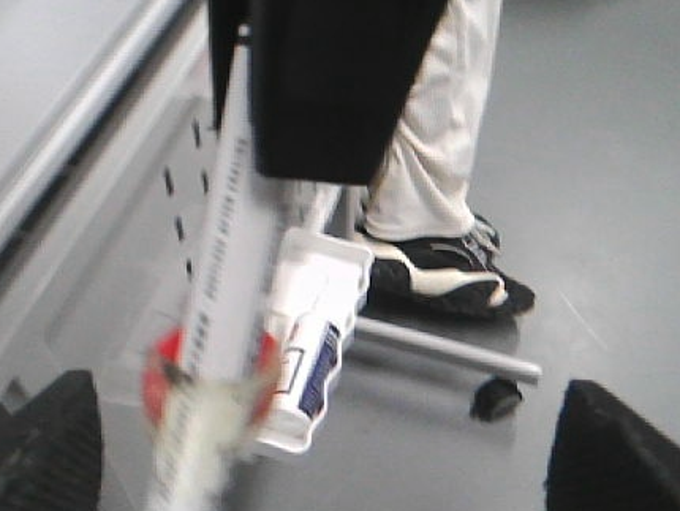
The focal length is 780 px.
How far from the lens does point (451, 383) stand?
1.167m

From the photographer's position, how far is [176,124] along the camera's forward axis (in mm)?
430

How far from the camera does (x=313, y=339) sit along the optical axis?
0.634 meters

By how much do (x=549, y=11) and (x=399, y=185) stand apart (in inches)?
34.61

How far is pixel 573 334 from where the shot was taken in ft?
4.013

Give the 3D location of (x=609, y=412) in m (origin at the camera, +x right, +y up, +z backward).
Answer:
(0.035, -0.020, -0.103)

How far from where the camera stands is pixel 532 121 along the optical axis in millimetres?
1519

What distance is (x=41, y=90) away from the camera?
0.951ft

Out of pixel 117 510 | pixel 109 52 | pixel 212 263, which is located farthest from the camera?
pixel 117 510

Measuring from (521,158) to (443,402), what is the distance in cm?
53.1

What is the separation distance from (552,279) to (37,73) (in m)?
1.105

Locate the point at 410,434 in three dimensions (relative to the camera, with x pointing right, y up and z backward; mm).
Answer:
(99, -251, -1118)

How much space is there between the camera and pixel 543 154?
1462 mm

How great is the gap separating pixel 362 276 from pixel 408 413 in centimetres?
48.5

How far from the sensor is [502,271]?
1.298m

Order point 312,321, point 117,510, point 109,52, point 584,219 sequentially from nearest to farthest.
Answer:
1. point 109,52
2. point 117,510
3. point 312,321
4. point 584,219

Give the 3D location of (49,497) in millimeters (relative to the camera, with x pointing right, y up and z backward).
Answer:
(-35, -29, -96)

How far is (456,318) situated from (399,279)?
0.442 ft

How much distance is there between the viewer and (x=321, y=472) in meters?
1.081

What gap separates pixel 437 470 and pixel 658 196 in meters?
0.665

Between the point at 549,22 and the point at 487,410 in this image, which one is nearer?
the point at 487,410

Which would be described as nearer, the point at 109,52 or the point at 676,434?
the point at 109,52

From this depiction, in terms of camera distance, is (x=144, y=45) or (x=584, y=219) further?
(x=584, y=219)
